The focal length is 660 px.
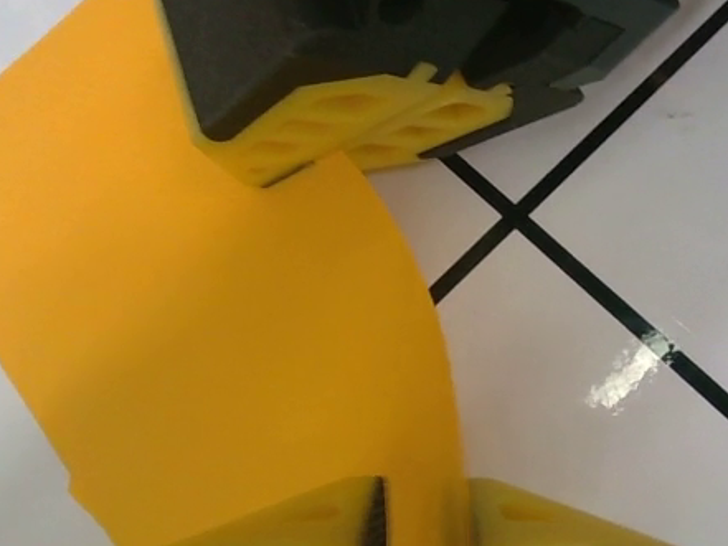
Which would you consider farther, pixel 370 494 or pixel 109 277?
pixel 109 277

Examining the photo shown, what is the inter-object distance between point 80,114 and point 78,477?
9.4 centimetres

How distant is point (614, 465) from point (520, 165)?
2.66 inches

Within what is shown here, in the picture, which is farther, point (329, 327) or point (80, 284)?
point (80, 284)

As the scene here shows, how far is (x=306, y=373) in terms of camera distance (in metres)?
0.142

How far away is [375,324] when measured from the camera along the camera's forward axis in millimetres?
142

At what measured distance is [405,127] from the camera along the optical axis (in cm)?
11.6

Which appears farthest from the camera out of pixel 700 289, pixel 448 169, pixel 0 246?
pixel 0 246

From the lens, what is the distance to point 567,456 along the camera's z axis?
128mm

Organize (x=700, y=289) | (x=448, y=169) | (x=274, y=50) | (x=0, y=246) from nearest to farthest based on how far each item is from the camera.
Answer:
1. (x=274, y=50)
2. (x=700, y=289)
3. (x=448, y=169)
4. (x=0, y=246)

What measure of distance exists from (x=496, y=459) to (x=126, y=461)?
81 mm

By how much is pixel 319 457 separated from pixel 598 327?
0.064 metres

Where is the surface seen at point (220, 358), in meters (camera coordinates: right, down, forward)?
(-0.032, 0.019, 0.148)

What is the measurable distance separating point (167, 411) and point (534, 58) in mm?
108

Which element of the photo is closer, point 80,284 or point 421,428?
point 421,428

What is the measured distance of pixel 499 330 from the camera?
0.138m

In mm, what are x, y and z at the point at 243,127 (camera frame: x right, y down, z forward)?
(-18, -22, 102)

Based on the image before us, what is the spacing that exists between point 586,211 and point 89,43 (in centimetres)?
14.3

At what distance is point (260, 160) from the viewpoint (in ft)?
0.400

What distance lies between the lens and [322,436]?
138 mm

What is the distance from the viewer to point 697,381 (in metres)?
0.125

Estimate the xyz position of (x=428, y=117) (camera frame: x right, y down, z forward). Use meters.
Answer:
(0.011, -0.026, 0.110)

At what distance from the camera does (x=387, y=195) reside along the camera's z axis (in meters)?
0.153
